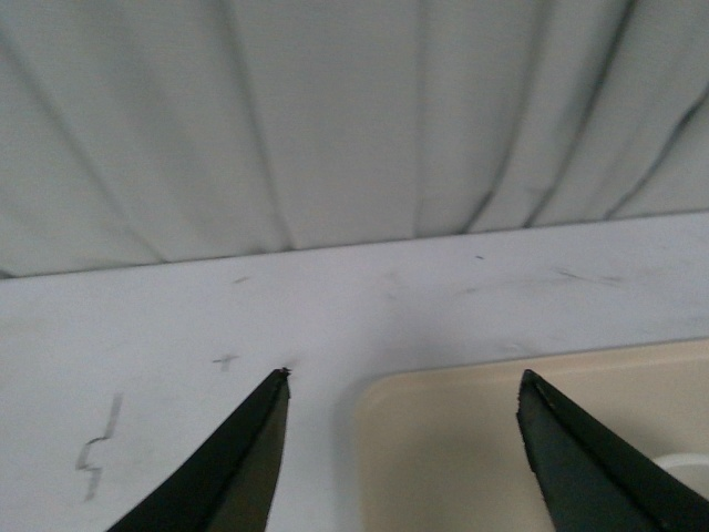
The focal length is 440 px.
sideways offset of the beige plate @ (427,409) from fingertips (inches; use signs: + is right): 1.7
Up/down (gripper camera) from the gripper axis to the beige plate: down
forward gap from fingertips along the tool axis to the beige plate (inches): 5.5
